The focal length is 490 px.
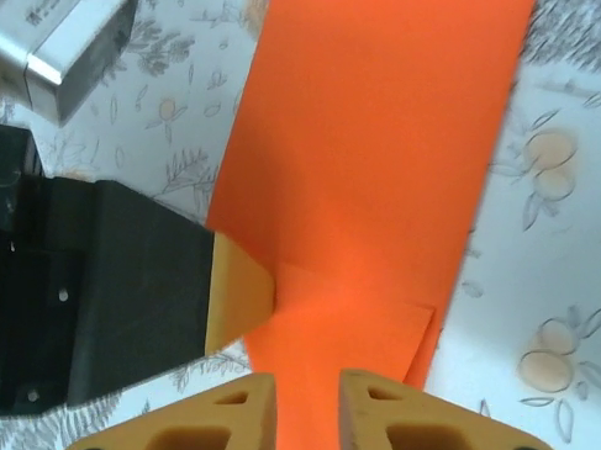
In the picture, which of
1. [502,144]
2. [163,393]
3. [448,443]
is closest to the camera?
[448,443]

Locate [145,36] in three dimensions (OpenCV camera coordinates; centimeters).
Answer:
(-7.2, -8.8, 22.5)

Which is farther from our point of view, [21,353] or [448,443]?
[21,353]

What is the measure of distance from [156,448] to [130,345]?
6.2cm

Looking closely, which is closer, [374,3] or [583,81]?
[583,81]

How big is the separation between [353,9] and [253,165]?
0.067 m

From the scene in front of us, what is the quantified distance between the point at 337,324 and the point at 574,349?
0.069m

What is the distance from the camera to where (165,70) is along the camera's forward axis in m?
0.215

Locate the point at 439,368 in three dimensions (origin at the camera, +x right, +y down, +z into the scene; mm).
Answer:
(42, 43, 145)

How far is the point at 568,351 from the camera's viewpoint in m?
0.129

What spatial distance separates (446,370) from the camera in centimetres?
14.4

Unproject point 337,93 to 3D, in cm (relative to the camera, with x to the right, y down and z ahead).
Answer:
(1.3, -4.7, 17.2)

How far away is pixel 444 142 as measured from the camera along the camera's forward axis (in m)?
0.151

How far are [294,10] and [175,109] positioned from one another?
6.6 centimetres

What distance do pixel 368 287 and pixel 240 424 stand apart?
0.092 m

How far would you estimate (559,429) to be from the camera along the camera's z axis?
0.128m

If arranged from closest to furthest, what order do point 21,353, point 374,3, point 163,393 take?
point 21,353, point 374,3, point 163,393

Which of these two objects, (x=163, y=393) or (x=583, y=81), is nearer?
(x=583, y=81)

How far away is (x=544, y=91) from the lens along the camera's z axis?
13.8 cm

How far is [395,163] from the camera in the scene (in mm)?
158

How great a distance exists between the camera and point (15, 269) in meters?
0.120

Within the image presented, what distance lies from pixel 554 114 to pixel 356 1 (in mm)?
79

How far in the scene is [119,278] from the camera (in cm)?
12.7
